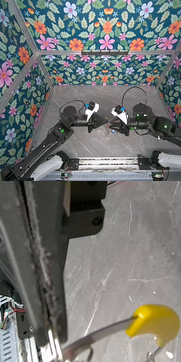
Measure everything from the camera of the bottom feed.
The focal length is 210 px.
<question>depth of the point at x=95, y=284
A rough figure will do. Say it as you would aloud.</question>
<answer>four hundred ninety-eight millimetres</answer>
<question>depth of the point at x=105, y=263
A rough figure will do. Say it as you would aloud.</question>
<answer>five hundred twenty-three millimetres</answer>
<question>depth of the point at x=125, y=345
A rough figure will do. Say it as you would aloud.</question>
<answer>four hundred thirteen millimetres</answer>
